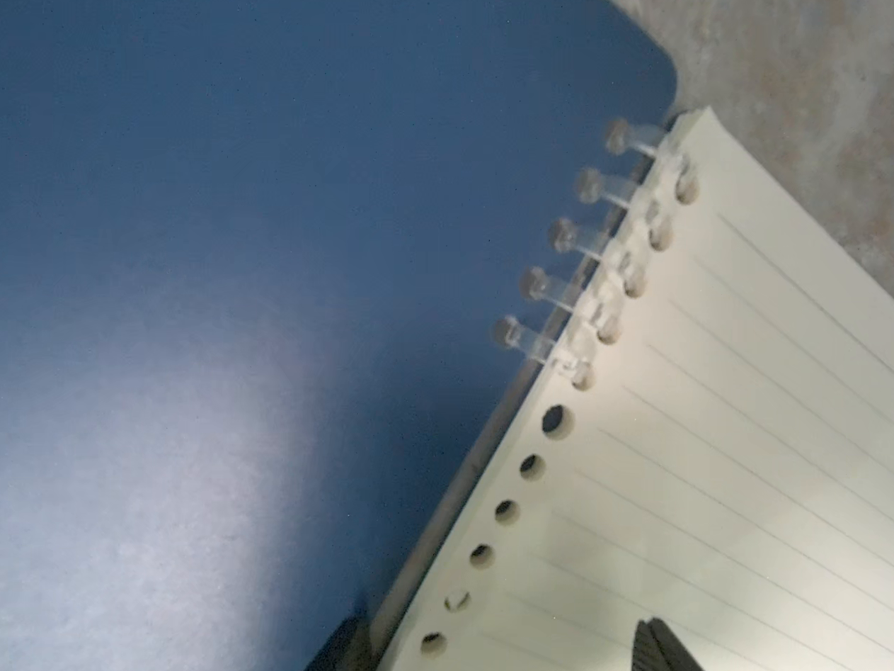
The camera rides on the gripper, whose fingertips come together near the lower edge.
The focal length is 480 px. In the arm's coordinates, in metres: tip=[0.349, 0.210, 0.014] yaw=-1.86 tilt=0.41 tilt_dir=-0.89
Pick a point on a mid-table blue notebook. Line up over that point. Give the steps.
Mid-table blue notebook: at (97, 325)
Where the gripper would land: (487, 625)
Gap right in the image ≈ -0.066 m
Gap up in the image ≈ 0.060 m
Image right, in the arm's axes = (cos(yaw), sin(yaw)) = (cos(-1.86), sin(-1.86)) = (-0.285, -0.958)
Image up, in the arm's axes = (-sin(yaw), cos(yaw)) = (0.958, -0.285)
Move = gap right · image right + gap up · image up = -0.066 · (-0.285, -0.958) + 0.060 · (0.958, -0.285) = (0.076, 0.046) m
Goal = tip + move = (0.349, 0.210) + (0.076, 0.046) = (0.425, 0.256) m
Length of the move = √(0.076² + 0.046²) = 0.089 m
Lined up to begin with (within 0.02 m)? 0.089 ≥ 0.02, so no
